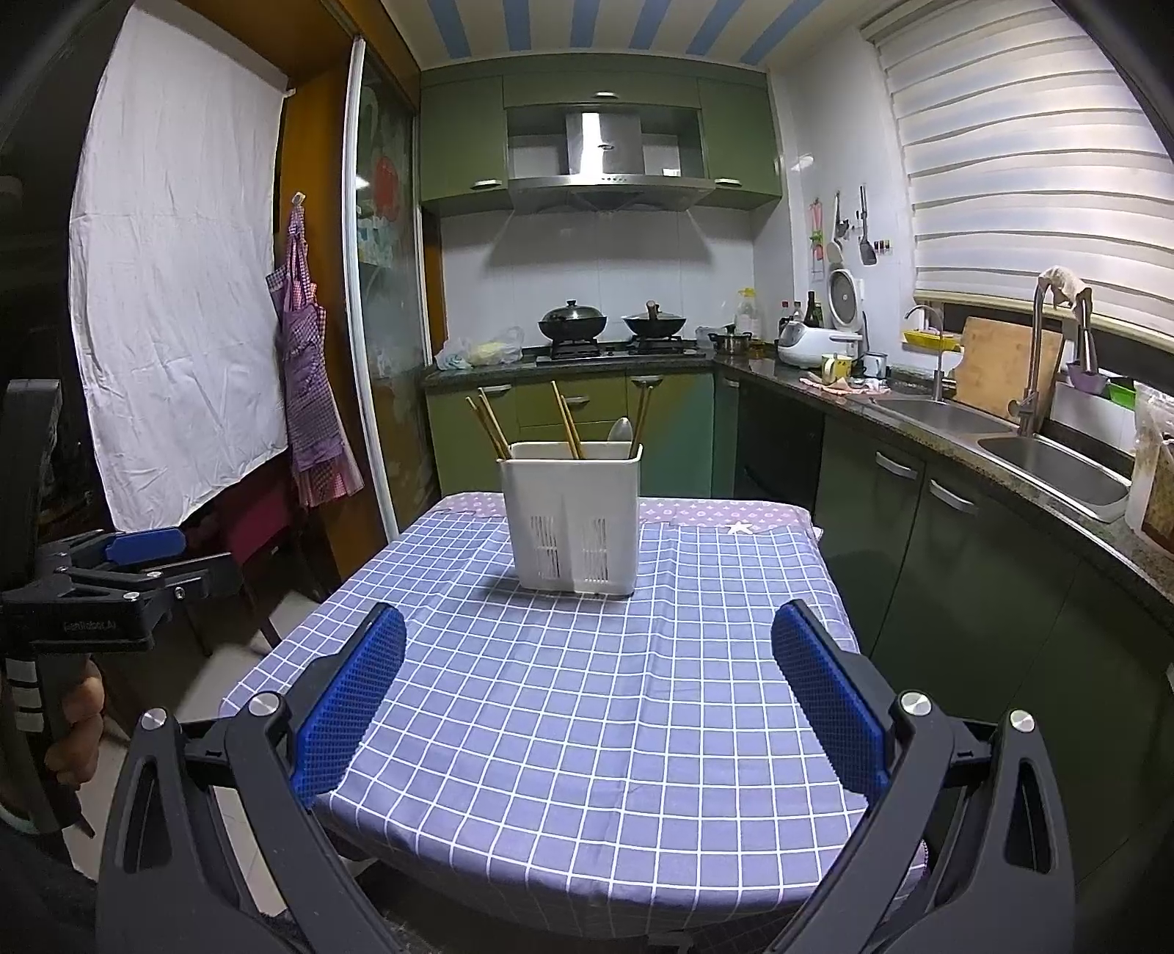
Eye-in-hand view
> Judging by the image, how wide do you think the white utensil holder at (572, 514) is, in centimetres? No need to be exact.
My estimate is 14cm.
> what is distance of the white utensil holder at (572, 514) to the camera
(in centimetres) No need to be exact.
I'd say 46cm.
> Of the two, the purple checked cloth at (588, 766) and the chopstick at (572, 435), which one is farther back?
That's the chopstick.
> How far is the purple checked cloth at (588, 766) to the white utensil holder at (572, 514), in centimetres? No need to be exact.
Close to 25cm.
